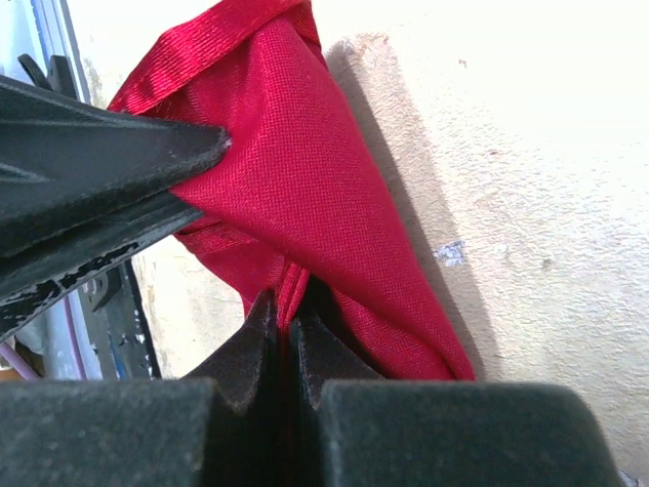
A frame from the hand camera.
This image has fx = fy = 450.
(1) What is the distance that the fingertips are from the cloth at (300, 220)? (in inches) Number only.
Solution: 2.4
